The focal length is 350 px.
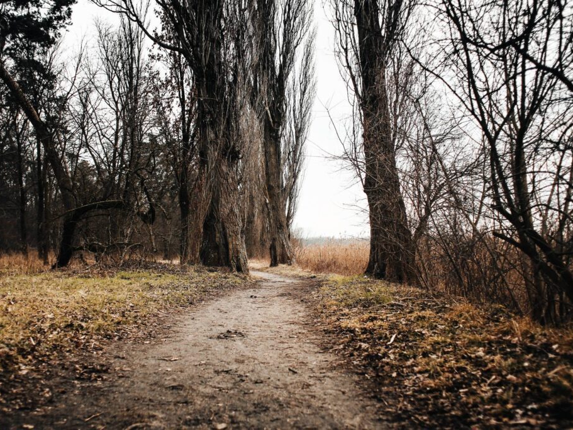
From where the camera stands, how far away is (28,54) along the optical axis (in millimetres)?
13198

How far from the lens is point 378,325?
4.18 metres

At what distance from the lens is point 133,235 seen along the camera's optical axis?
12.4 m

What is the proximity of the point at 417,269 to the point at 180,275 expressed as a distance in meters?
5.54

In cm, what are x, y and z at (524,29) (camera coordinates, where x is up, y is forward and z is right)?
(179, 345, 228)

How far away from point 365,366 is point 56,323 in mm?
3347

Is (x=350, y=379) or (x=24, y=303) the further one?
(x=24, y=303)

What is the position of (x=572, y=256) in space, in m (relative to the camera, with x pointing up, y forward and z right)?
(-0.41, 3.55, 2.81)

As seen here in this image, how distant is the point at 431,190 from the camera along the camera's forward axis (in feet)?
17.6

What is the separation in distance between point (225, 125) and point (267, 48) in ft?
20.6

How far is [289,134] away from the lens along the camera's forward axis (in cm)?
1677

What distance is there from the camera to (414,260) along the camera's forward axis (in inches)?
256

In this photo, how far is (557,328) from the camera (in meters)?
3.28

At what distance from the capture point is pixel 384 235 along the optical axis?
7023 millimetres

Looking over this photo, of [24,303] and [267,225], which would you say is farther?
[267,225]

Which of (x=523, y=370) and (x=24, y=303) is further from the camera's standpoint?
(x=24, y=303)

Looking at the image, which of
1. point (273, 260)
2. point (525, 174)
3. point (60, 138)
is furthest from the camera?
point (273, 260)

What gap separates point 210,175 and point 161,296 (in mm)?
5029

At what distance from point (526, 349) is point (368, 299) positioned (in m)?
2.91

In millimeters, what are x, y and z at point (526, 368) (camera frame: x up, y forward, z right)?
(-1088, 2545, 1701)

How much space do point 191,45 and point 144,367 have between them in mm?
9786

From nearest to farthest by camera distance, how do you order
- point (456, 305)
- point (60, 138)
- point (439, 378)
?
1. point (439, 378)
2. point (456, 305)
3. point (60, 138)

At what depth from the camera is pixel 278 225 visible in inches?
641
